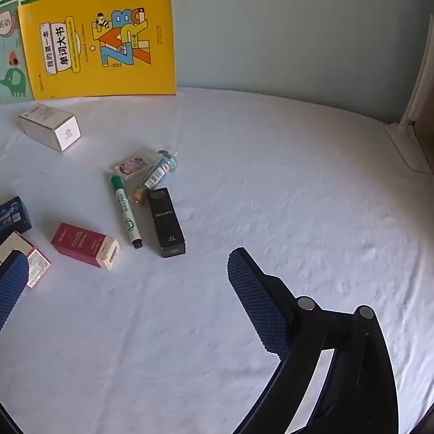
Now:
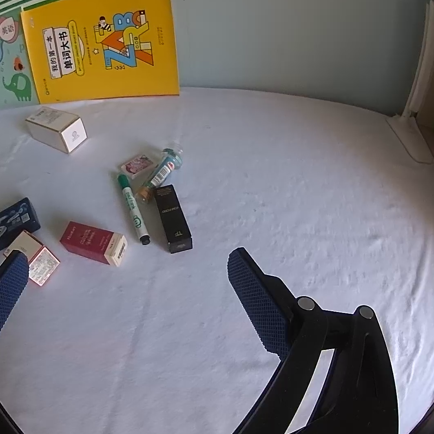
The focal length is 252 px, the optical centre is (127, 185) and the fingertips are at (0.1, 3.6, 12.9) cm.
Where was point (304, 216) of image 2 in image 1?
[299, 224]
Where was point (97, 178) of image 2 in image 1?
[90, 179]
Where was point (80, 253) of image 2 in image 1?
[72, 255]
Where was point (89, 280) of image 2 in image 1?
[80, 283]
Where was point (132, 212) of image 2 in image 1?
[125, 215]
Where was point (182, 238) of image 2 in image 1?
[175, 243]
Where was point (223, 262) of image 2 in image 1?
[220, 265]
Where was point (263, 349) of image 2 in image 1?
[260, 352]
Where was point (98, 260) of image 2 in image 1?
[90, 263]
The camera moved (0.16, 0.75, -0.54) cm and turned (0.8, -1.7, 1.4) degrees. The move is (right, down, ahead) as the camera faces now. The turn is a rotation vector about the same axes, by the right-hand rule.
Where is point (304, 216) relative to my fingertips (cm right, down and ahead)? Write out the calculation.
In image 1: (299, 224)
Lens distortion: too large to triangulate
Estimated depth ≈ 25.3 cm
Right of the camera ≈ 21.9 cm
Down from the camera ≈ 3.9 cm
From the fingertips = (right, down, depth) - fingertips = (21.9, 3.9, 25.3) - (0.1, 3.6, 12.9) = (21.8, 0.3, 12.4) cm
Between the fingers? no
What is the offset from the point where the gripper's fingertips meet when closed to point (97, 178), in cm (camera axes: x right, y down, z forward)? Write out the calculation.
In image 1: (90, 179)
Lens distortion: small
With the camera's turn undone = (90, 179) rotated by (-0.8, 1.7, -1.4) degrees = (98, 183)
Disparity in y = 183 - 178 = 5 px, too small to triangulate
Estimated depth ≈ 35.9 cm
Right of the camera = (x - centre x) * depth / focal length = (97 - 127) * 35.9 / 252 = -4.3 cm
Down from the camera = (y - centre y) * depth / focal length = (178 - 185) * 35.9 / 252 = -1.0 cm
From the fingertips = (right, down, depth) - fingertips = (-4.3, -1.0, 35.9) - (0.1, 3.6, 12.9) = (-4.4, -4.6, 23.0) cm
Between the fingers? no
